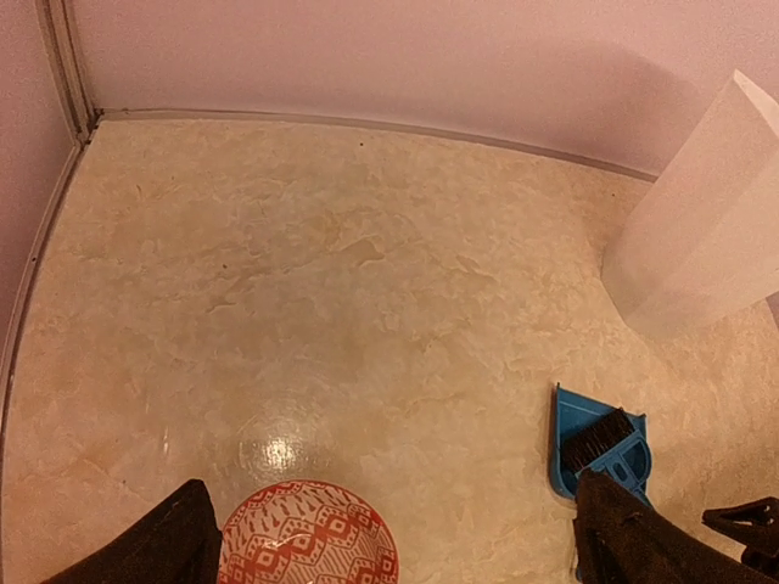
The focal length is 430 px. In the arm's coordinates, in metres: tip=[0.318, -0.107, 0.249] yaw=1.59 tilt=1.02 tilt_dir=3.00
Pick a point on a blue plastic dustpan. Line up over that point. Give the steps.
Blue plastic dustpan: pixel (626, 462)
Spot straight below the gripper: (317, 519)
Gap right in the image ≈ 0.288 m
Gap up in the image ≈ 0.032 m
Image right, in the arm's axes = (cos(yaw), sin(yaw)) = (cos(1.59), sin(1.59)) = (-0.019, 1.000)
Image up, in the arm's axes = (-sin(yaw), cos(yaw)) = (-1.000, -0.019)
Move = gap right · image right + gap up · image up = 0.288 · (-0.019, 1.000) + 0.032 · (-1.000, -0.019) = (-0.037, 0.287) m
Target = tip + move = (0.318, -0.107) + (-0.037, 0.287) = (0.281, 0.180) m
Length of the move = √((-0.037)² + 0.287²) = 0.289 m
Already lined up (within 0.02 m)? 0.289 ≥ 0.02, so no
